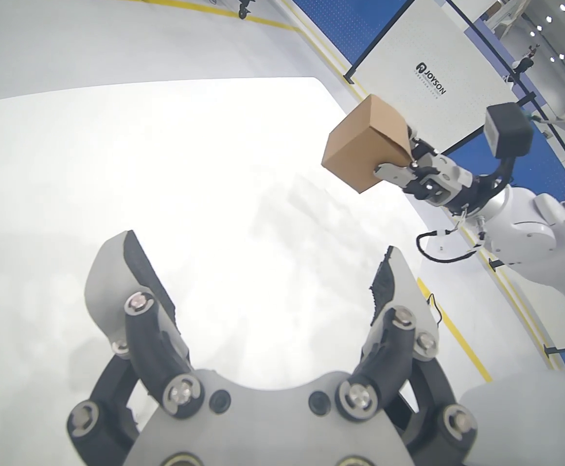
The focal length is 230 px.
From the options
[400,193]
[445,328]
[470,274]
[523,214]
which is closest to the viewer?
[523,214]

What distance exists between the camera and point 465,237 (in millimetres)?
2640

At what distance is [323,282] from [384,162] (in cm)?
19.8

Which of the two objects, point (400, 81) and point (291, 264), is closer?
point (291, 264)

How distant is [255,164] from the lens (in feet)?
1.294

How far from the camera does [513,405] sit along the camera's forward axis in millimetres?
345

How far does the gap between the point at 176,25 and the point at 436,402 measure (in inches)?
84.58

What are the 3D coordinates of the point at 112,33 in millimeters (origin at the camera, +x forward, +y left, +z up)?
(1132, 912, 1078)

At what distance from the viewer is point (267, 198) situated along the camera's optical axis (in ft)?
1.244

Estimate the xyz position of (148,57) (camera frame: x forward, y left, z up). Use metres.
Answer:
(1.206, 0.734, 0.967)

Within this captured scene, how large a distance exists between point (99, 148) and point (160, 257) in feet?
0.480

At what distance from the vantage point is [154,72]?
46.77 inches

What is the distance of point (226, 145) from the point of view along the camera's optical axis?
0.372m

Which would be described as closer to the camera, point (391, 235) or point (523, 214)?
point (523, 214)

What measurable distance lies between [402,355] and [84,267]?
0.257 m

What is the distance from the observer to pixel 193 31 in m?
1.553

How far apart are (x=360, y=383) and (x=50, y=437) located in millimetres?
240

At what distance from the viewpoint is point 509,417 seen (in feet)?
1.098

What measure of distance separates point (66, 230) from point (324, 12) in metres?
3.655

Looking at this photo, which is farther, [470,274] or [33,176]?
[470,274]

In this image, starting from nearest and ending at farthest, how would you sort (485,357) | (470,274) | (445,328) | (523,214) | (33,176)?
(33,176), (523,214), (445,328), (485,357), (470,274)

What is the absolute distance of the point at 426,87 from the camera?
98.54 inches

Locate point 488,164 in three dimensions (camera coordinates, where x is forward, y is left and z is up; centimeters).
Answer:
(247.0, -220.2, 73.2)
